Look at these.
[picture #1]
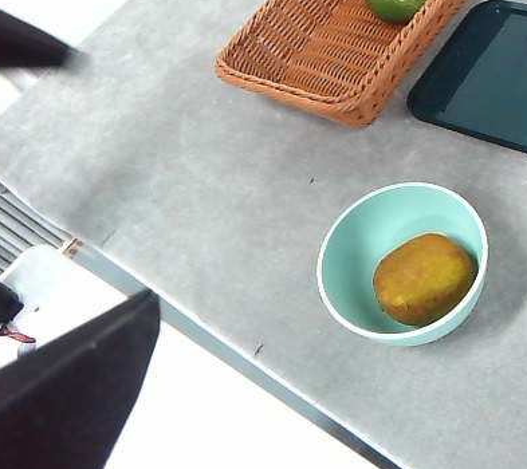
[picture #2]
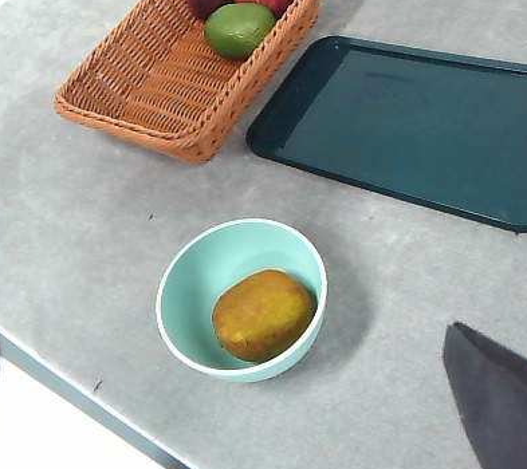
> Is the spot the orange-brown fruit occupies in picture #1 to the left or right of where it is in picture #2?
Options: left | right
right
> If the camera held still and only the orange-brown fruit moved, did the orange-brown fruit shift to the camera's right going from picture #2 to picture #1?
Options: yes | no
yes
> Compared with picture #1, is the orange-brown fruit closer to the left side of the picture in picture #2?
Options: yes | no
yes
